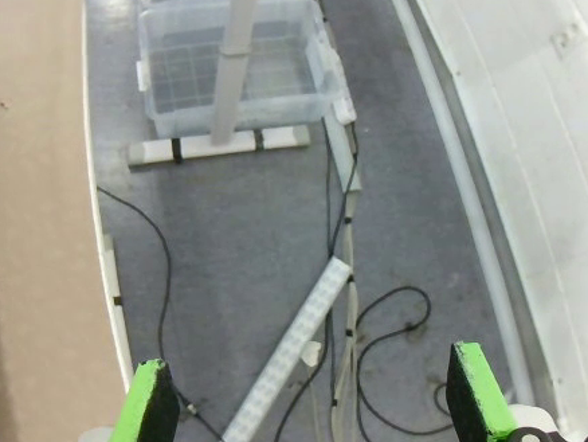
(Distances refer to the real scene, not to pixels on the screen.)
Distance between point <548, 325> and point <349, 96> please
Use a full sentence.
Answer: A string stretched from point <548, 325> to point <349, 96> would measure 0.89 metres.
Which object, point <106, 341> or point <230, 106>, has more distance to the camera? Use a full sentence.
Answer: When point <106, 341> and point <230, 106> are compared by camera distance, the farther is point <230, 106>.
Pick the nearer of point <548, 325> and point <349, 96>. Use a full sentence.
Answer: Out of point <548, 325> and point <349, 96>, closest to the camera is point <548, 325>.
